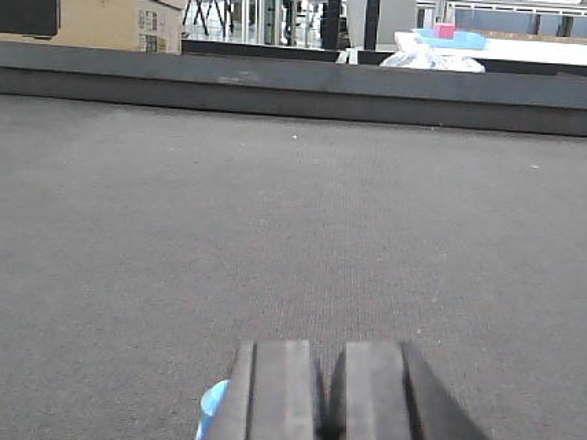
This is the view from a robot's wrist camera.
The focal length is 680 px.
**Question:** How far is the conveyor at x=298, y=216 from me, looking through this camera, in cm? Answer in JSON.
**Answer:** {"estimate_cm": 62.6}

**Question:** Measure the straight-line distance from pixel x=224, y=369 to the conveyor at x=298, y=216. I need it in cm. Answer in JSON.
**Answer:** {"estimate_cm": 24.9}

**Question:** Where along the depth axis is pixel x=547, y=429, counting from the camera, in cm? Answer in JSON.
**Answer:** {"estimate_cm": 35.7}

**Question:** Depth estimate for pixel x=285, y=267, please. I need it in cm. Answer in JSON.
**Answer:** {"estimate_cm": 52.5}

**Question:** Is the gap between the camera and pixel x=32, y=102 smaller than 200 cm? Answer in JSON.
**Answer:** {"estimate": true}

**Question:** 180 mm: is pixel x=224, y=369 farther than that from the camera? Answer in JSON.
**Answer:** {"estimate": true}

